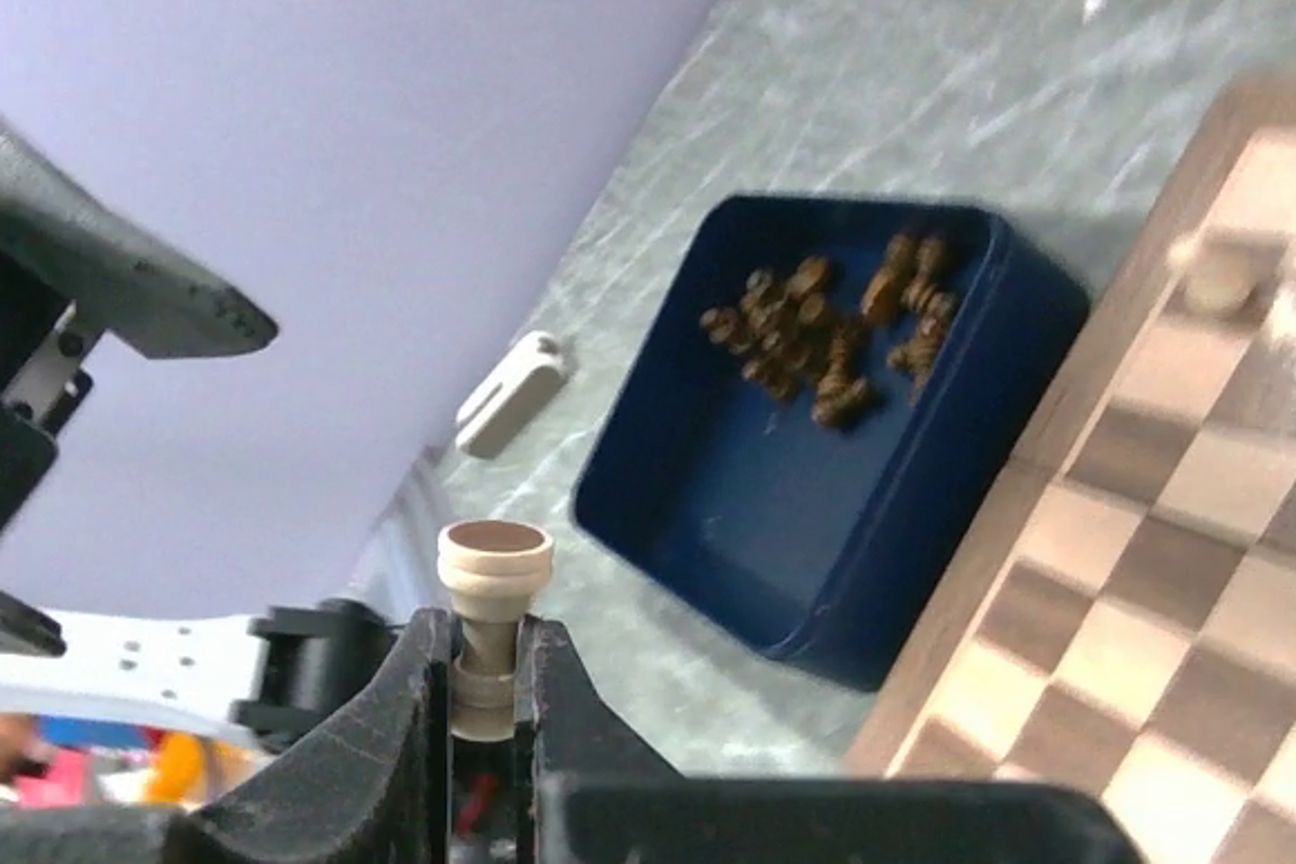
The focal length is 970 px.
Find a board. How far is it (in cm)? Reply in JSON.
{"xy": [1203, 628], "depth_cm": 26.8}
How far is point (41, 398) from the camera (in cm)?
21.7
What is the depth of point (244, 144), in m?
0.65
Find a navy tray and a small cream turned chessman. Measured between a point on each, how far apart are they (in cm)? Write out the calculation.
Navy tray: pixel (796, 521), depth ~ 44.5 cm
Small cream turned chessman: pixel (492, 554), depth ~ 13.7 cm
Difference across the image ~ 12.4 cm
Depth difference = 44.5 - 13.7 = 30.8 cm
Total distance = sqrt(difference across the image**2 + depth difference**2) = sqrt(12.4**2 + 30.8**2) = 33.2 cm
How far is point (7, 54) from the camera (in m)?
0.59
